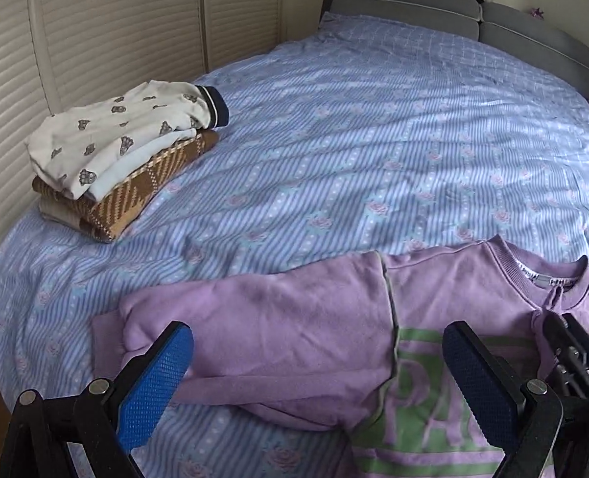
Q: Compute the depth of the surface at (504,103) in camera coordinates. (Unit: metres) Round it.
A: approximately 0.59 metres
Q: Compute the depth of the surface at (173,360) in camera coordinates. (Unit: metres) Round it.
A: approximately 0.10 metres
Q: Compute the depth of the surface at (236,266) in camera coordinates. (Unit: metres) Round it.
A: approximately 0.27 metres
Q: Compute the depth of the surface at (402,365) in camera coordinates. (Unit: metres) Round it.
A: approximately 0.20 metres
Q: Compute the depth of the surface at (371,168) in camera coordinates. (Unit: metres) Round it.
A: approximately 0.36 metres
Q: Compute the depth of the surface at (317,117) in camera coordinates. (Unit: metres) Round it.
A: approximately 0.47 metres
